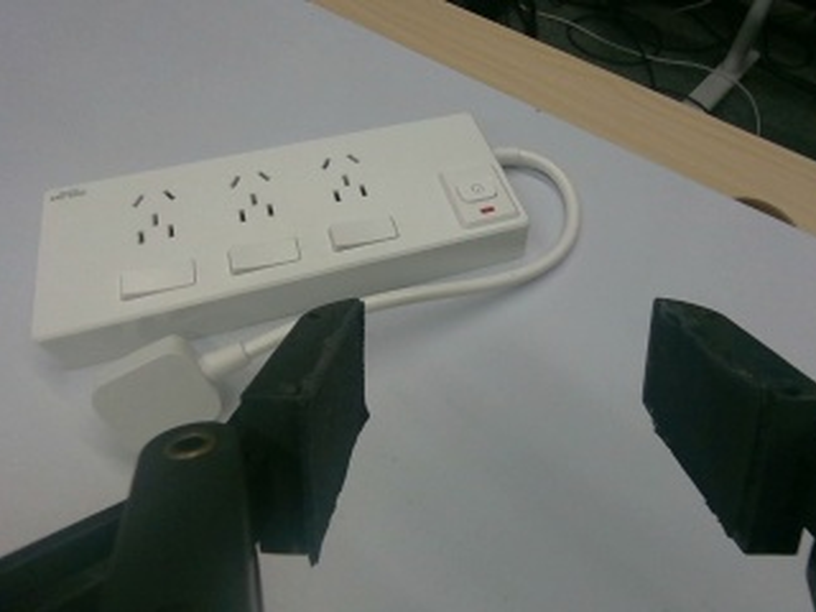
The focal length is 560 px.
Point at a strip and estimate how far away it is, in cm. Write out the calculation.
Position in the image: (274, 230)
Endpoints: (37, 283), (510, 189)
Size in pixels = sqrt((510 - 37)^2 + (283 - 189)^2) = 482 px
True size ≈ 21.0 cm
Depth = focal length * true size / size in pixels = 560 * 21.0 / 482 = 24.4 cm
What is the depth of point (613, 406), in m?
0.234
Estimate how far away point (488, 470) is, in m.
0.217
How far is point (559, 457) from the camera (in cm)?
22.1
